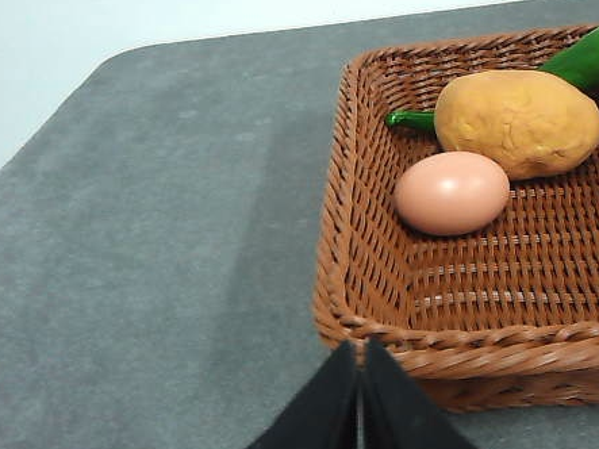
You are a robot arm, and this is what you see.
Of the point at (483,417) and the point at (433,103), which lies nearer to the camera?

the point at (483,417)

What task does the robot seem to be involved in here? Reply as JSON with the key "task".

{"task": "picking up or placing food-like items"}

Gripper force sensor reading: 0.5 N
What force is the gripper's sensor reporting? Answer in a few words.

0.5 N

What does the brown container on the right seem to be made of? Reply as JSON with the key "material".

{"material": "woven wicker"}

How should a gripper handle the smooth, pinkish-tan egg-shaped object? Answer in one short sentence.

Grip it gently around its sides, in case it is fragile.

